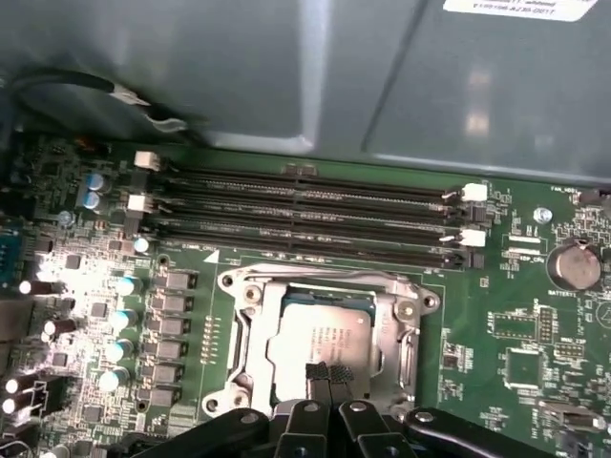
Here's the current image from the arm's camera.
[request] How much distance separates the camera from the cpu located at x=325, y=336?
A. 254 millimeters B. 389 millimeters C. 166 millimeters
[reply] C
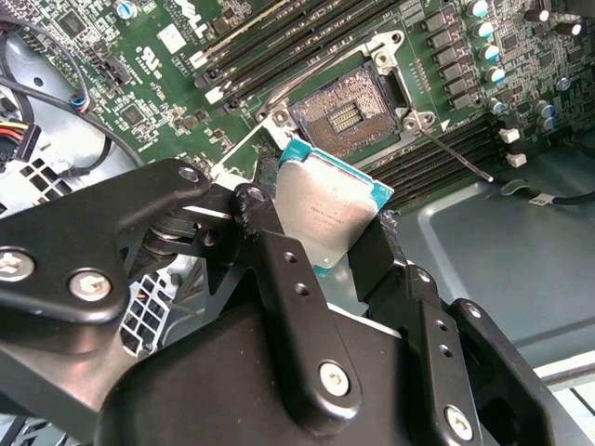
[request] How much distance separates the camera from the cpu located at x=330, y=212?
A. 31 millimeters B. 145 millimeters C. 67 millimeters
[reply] B
